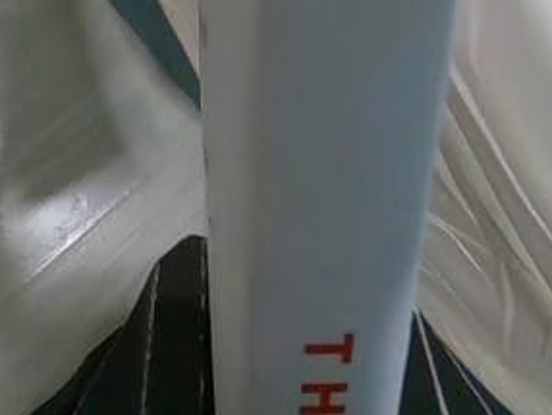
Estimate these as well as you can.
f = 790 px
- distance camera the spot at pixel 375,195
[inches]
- 2.2 inches
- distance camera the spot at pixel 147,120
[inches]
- 25.7 inches
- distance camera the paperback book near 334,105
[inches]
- 2.1 inches
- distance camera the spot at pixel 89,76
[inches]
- 25.2 inches
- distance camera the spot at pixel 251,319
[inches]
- 2.3 inches
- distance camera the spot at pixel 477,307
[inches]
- 18.6 inches
